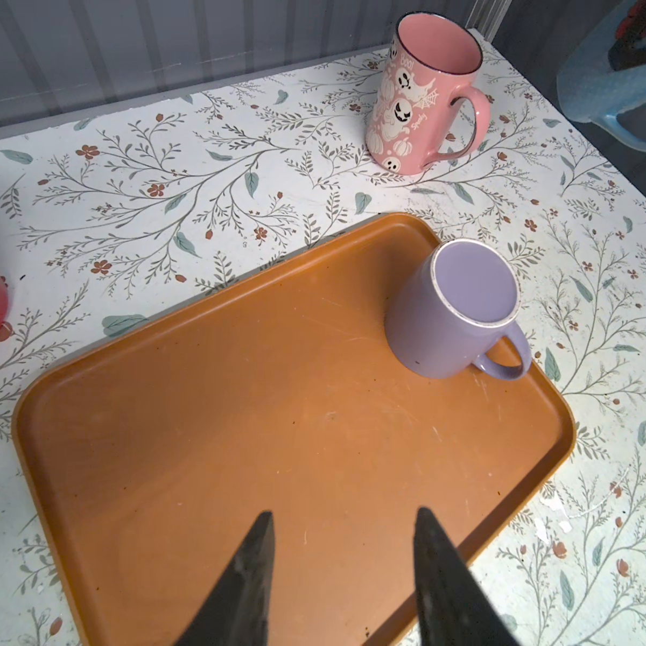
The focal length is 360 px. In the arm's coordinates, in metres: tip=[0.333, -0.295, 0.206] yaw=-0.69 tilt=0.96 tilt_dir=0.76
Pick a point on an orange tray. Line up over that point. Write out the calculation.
Orange tray: pixel (252, 405)
Where the gripper would land: (293, 530)
Gap right in the image ≈ -0.038 m
Gap up in the image ≈ 0.082 m
Image right, in the arm's axes = (cos(yaw), sin(yaw)) = (cos(-0.69), sin(-0.69)) = (0.771, -0.637)
Image up, in the arm's axes = (-sin(yaw), cos(yaw)) = (0.637, 0.771)
Move = gap right * image right + gap up * image up = -0.038 * (0.771, -0.637) + 0.082 * (0.637, 0.771) = (0.023, 0.087) m
New position = tip + move = (0.333, -0.295) + (0.023, 0.087) = (0.356, -0.208) m
Distance to move = sqrt(0.023^2 + 0.087^2) = 0.090 m
Lined up already (within 0.02 m)? 0.090 >= 0.02, so no
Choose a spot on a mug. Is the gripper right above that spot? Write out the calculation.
Mug: pixel (449, 46)
Where the gripper would land: (293, 530)
Gap right in the image ≈ 0.128 m
Gap up in the image ≈ 0.406 m
Image right, in the arm's axes = (cos(yaw), sin(yaw)) = (cos(-0.69), sin(-0.69)) = (0.771, -0.637)
Image up, in the arm's axes = (-sin(yaw), cos(yaw)) = (0.637, 0.771)
Move = gap right * image right + gap up * image up = 0.128 * (0.771, -0.637) + 0.406 * (0.637, 0.771) = (0.357, 0.231) m
New position = tip + move = (0.333, -0.295) + (0.357, 0.231) = (0.690, -0.064) m
Distance to move = sqrt(0.357^2 + 0.231^2) = 0.425 m
Lined up (within 0.02 m)? 0.425 >= 0.02, so no
